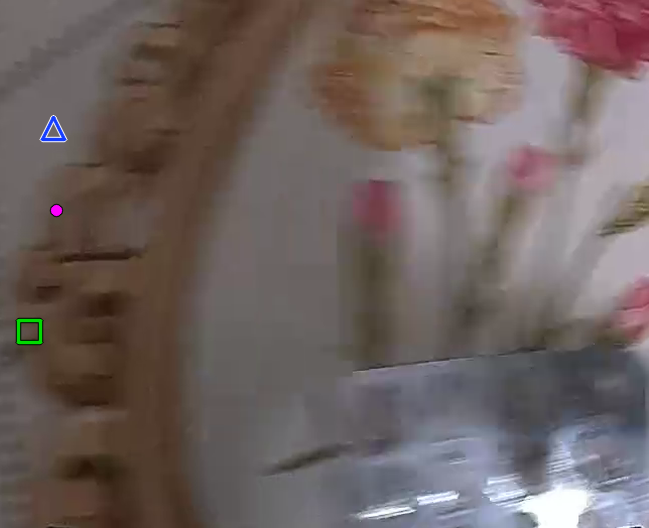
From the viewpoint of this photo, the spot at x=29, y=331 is 183 mm away.
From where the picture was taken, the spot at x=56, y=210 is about 189 mm away.
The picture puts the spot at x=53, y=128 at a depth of 193 mm.
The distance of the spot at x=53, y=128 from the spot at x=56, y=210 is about 29 mm.
